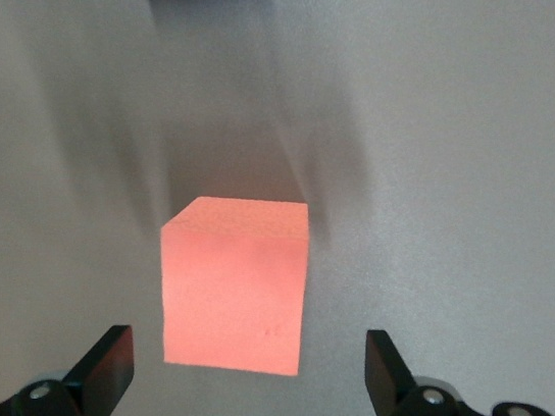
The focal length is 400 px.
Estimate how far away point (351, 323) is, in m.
0.226
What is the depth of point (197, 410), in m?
0.245
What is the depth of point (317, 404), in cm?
23.8
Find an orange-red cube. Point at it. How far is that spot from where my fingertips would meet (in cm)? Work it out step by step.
Where the fingertips would meet: at (249, 349), depth ≈ 16.4 cm
Orange-red cube: at (236, 287), depth ≈ 16.3 cm
Ahead = object depth - fingertip depth = 16.3 - 16.4 = -0.1 cm
Right of the fingertips ≈ -0.5 cm
Down from the fingertips ≈ -2.7 cm
Total distance = sqrt(ahead^2 + right^2 + down^2) = sqrt((-0.1)^2 + (-0.5)^2 + (-2.7)^2) = 2.7 cm
